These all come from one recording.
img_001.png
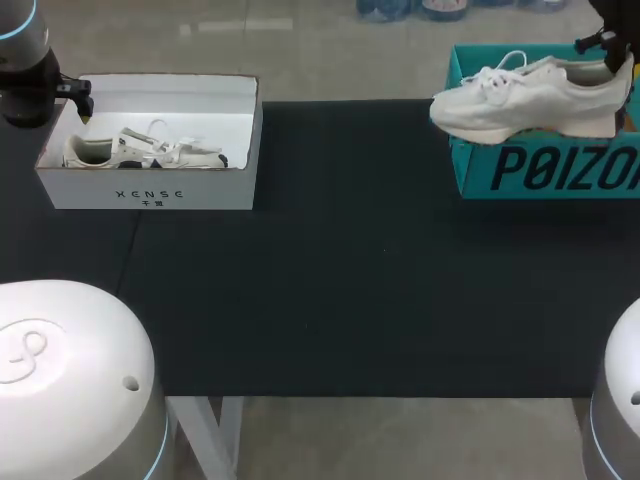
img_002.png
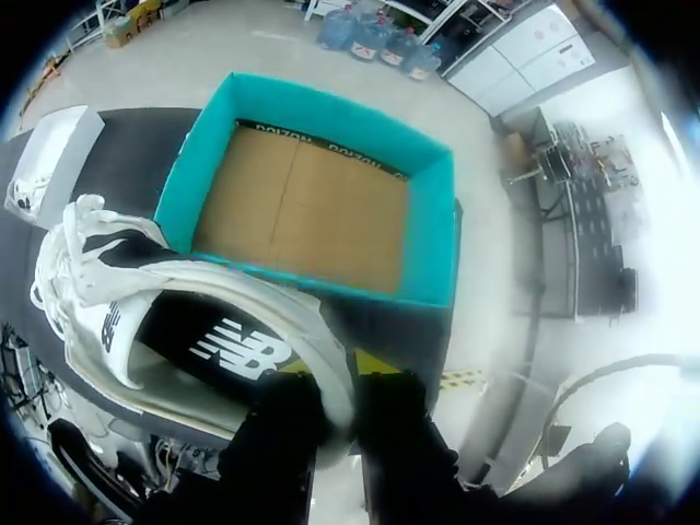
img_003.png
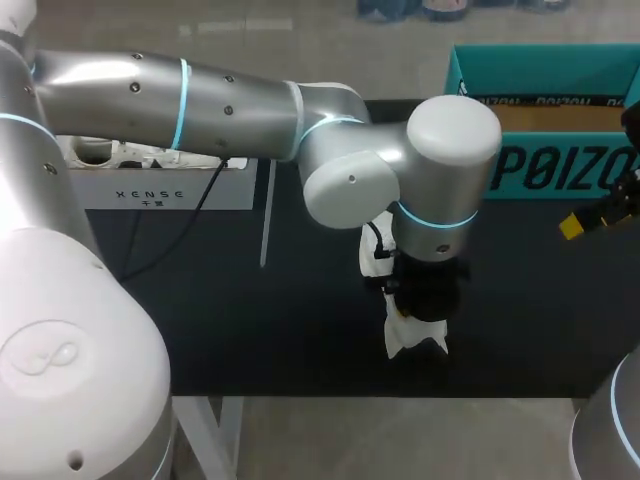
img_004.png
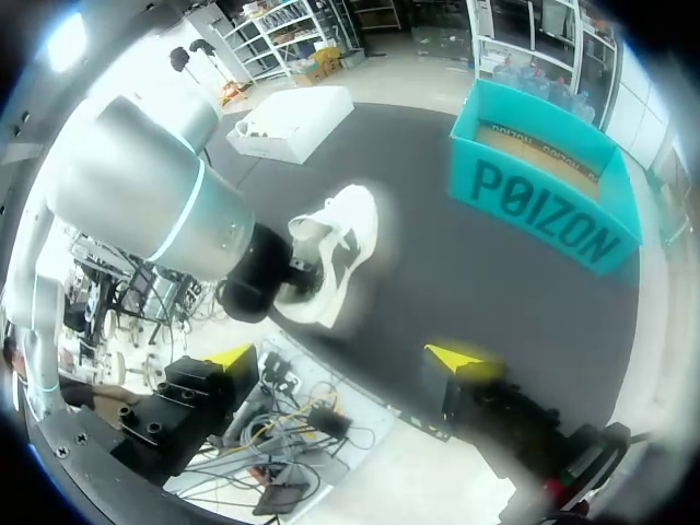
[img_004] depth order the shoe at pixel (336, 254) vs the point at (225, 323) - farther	The point at (225, 323).
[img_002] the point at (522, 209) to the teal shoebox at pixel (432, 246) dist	255.9 cm.
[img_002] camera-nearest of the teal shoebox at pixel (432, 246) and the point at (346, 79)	The teal shoebox at pixel (432, 246).
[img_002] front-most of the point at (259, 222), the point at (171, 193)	The point at (171, 193).
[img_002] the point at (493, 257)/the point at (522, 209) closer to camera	The point at (493, 257).
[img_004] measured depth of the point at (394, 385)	33.8 cm.
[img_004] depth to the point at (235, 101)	352.6 cm.
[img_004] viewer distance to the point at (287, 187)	58.9 cm.
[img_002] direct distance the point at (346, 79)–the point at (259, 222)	167.9 cm.
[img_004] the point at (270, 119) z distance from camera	63.6 cm.
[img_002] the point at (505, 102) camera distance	168.6 cm.
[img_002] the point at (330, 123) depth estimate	34.8 cm.
